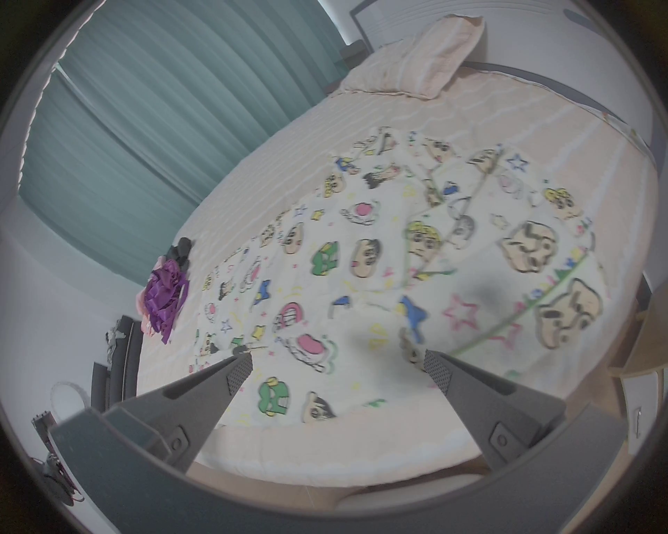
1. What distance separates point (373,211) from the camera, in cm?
~22.4 cm
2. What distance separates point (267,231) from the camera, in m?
~0.334 m
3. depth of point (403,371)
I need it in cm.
~12.1 cm
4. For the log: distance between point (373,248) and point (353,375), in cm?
~13.2 cm
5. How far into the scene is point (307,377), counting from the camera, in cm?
~16.0 cm
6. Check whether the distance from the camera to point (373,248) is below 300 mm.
yes
